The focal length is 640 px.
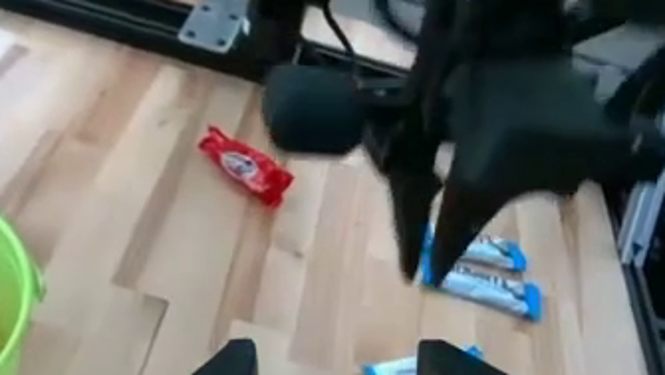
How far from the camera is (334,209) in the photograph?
1.766 feet

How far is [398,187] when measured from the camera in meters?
0.31

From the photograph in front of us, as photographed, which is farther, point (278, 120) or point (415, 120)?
point (415, 120)

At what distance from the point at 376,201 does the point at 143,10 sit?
1.040 ft

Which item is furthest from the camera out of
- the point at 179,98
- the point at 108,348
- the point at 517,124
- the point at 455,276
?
the point at 179,98

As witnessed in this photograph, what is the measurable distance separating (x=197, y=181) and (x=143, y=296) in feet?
0.41

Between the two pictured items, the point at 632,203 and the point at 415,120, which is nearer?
the point at 415,120

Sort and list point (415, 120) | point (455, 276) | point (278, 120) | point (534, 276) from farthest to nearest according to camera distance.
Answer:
point (534, 276), point (455, 276), point (415, 120), point (278, 120)

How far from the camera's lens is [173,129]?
1.823 feet

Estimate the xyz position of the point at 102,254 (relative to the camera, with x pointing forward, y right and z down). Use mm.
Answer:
(439, -162, 47)

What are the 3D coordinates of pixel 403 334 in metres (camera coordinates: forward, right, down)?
(0.462, 0.051, 0.106)

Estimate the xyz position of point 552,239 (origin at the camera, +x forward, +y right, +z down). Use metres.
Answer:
(0.588, 0.195, 0.047)

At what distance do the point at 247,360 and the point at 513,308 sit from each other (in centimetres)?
44.5

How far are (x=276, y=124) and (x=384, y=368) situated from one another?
21.8 centimetres

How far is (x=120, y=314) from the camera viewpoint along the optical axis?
408 mm

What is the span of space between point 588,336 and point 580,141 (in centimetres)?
32.2

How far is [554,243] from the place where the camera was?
1.917 ft

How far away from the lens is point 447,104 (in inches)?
11.19

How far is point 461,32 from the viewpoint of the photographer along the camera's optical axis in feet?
0.90

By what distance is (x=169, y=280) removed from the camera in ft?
1.44

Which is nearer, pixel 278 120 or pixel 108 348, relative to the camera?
pixel 278 120

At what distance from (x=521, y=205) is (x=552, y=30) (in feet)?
1.17

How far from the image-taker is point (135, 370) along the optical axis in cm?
38.2
